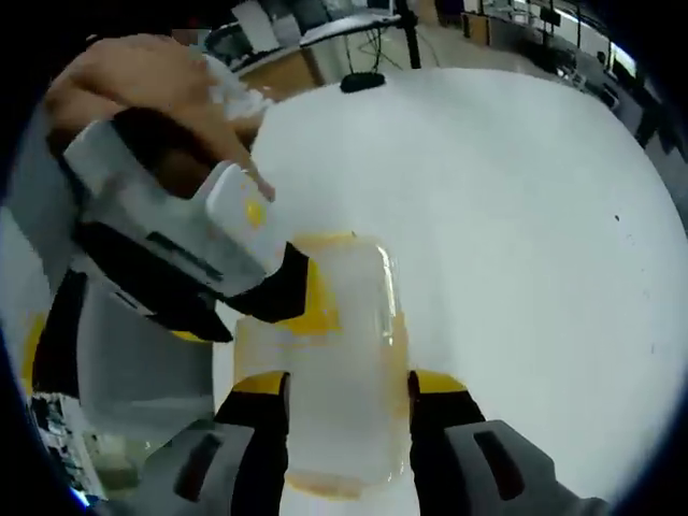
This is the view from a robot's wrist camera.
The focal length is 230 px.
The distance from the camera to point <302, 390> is 0.19 metres.
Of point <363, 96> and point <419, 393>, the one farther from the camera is point <363, 96>.
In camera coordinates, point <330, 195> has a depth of 0.27 metres.
